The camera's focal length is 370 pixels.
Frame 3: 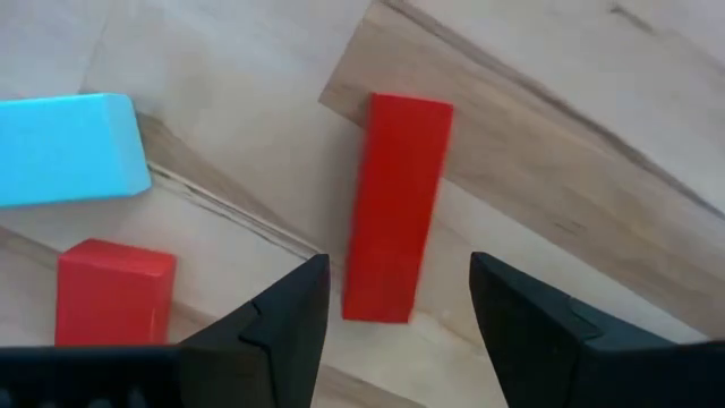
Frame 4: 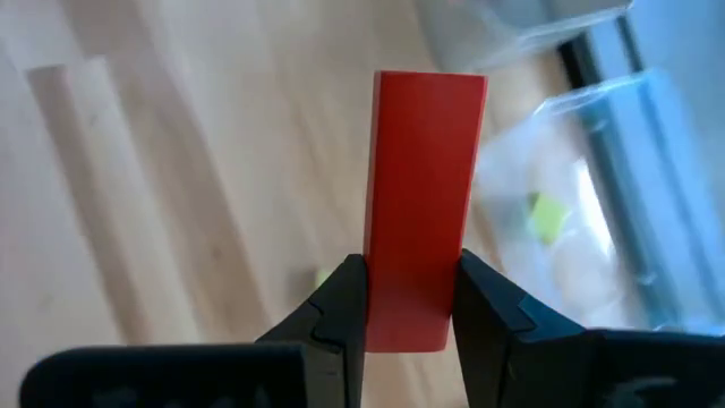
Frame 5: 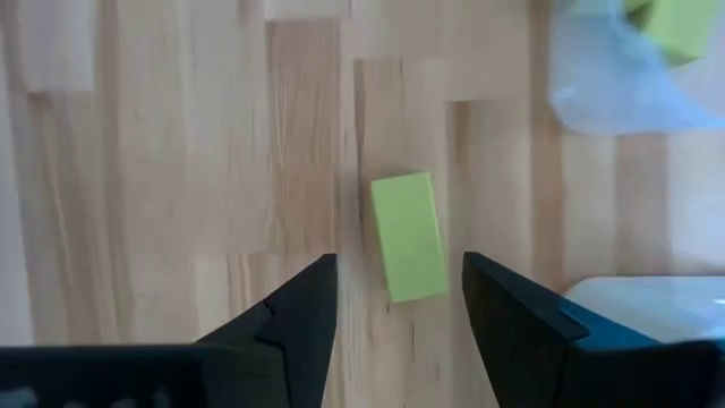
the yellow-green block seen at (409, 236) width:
29 mm
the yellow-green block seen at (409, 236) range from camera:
180 mm
